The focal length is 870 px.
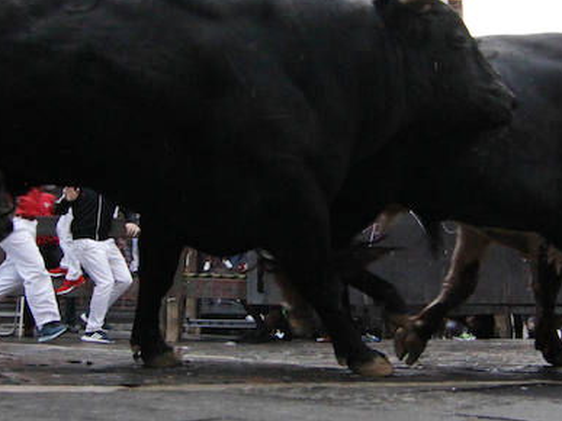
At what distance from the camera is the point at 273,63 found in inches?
149

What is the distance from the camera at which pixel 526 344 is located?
8.45 m

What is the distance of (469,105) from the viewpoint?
14.5 ft

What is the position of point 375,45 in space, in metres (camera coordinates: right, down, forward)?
(0.46, -0.79, 4.16)

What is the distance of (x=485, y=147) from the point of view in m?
4.80

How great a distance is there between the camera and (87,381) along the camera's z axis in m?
3.23

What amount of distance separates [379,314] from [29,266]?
13.3 feet

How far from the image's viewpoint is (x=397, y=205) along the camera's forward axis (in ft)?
18.3

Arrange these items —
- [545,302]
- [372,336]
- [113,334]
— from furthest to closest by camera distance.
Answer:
[372,336] > [113,334] > [545,302]

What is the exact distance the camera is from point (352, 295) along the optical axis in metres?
10.2

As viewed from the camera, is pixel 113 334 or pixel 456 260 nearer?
pixel 456 260

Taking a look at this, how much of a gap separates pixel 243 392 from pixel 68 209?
6.36 metres

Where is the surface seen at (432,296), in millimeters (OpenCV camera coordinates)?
(1685, 954, 9800)

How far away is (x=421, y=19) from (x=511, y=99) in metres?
0.64

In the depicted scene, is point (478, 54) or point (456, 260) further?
point (456, 260)

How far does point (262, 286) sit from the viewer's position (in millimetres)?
9405

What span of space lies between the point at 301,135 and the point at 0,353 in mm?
2462

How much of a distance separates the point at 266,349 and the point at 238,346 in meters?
0.87

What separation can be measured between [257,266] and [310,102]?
204 inches

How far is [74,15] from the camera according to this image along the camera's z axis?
140 inches

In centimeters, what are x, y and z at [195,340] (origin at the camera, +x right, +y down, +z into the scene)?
(-96, 145, 995)

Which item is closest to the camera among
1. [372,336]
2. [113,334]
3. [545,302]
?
[545,302]

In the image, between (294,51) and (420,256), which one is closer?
(294,51)
